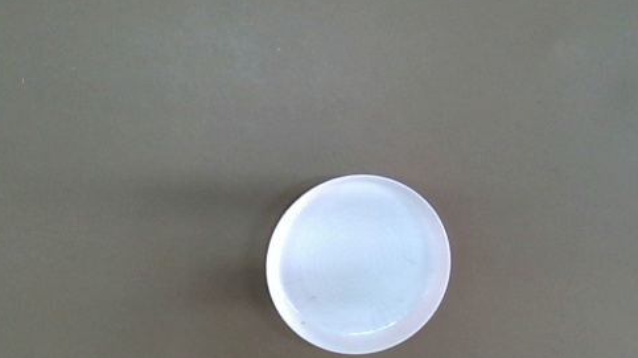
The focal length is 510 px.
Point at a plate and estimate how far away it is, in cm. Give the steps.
Pixel: (358, 256)
Edge pixels: (266, 264), (449, 264)
Size in the image = 449 - 266 = 183 px
True size: about 18.4 cm
Depth = focal length * true size / size in the image = 510 * 18.4 / 183 = 51.3 cm
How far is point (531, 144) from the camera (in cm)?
51.8
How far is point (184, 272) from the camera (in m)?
0.515
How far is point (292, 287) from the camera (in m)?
0.520
